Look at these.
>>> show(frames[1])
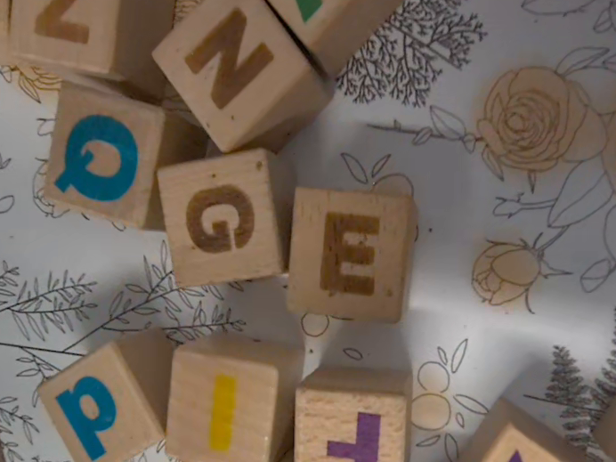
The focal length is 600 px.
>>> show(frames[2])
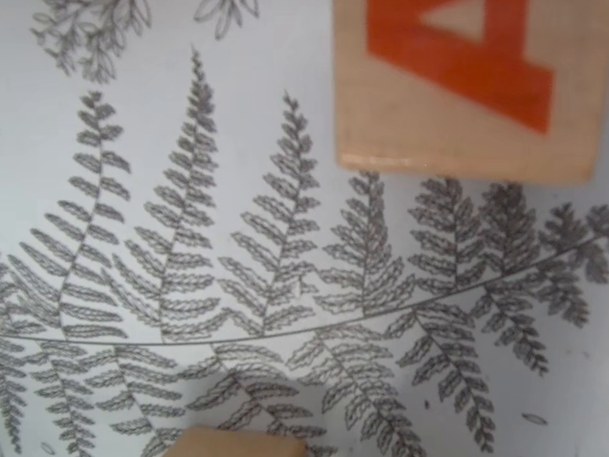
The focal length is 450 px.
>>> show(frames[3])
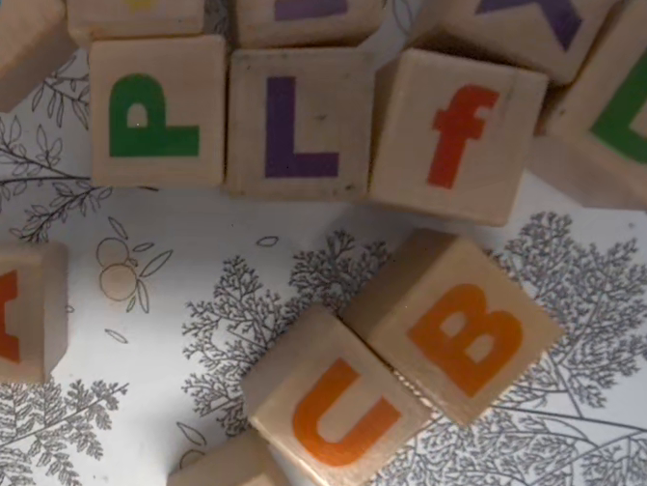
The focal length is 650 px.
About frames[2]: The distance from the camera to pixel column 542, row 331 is 7.8cm.
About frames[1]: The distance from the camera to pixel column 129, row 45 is 17.1cm.
